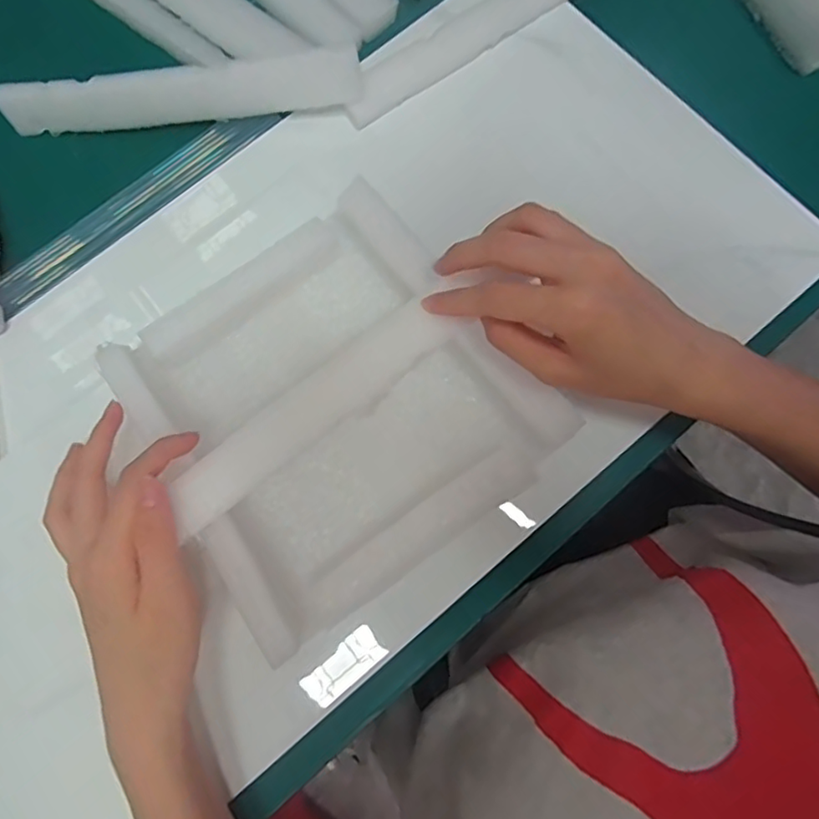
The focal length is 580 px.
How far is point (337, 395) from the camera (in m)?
0.288
